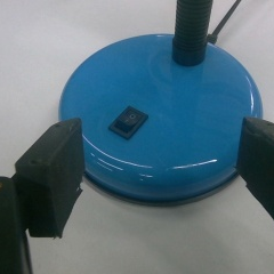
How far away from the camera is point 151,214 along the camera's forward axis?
0.144 m

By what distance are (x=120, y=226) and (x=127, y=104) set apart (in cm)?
7.4

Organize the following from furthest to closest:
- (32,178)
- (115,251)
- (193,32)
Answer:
(193,32) > (115,251) > (32,178)

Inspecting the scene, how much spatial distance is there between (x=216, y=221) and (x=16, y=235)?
11.5cm

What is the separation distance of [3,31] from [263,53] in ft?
0.838

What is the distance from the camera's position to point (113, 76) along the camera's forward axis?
175mm

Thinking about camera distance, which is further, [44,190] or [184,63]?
[184,63]

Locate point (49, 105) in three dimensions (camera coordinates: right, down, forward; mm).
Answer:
(-68, -25, 195)

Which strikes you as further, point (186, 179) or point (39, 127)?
point (39, 127)

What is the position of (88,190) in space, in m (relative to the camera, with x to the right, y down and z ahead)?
(-0.030, 0.033, 0.155)

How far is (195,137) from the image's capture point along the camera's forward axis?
145 mm

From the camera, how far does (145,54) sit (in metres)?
0.186

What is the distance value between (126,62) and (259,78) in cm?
11.0

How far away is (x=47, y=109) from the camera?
193 millimetres

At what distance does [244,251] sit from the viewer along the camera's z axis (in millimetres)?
130

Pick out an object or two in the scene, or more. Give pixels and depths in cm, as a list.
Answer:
- rocker switch (128, 122): 15.1 cm

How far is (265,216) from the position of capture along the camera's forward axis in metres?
0.139

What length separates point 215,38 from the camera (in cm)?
21.3
